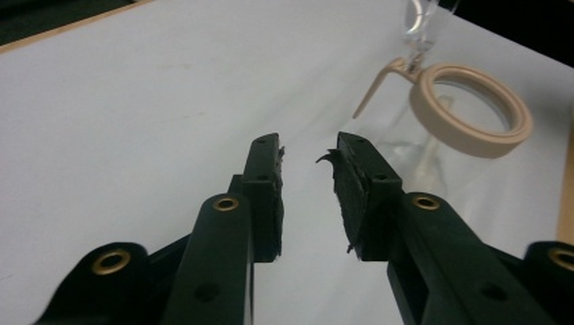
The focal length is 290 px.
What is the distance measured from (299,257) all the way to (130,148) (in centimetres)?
16.1

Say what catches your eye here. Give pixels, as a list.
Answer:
- jar [473, 115]

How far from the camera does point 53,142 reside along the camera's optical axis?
22.8 centimetres

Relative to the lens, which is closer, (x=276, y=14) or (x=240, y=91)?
(x=240, y=91)

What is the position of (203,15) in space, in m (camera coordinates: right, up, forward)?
(-0.107, 0.189, 0.376)

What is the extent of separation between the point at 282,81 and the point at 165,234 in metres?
0.20

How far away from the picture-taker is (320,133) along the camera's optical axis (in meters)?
0.29

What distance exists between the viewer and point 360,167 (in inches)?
3.25

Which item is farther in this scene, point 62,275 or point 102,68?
point 102,68

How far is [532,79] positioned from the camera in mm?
432

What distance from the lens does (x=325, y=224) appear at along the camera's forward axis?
0.23 meters

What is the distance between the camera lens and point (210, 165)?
0.793ft

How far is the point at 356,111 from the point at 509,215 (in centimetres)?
17.3

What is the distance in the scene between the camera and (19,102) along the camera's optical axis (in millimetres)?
245

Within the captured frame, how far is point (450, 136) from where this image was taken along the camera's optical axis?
7.57 inches

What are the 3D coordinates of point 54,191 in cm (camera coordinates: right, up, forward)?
(-16.4, -2.0, 20.6)

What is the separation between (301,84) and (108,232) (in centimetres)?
23.1
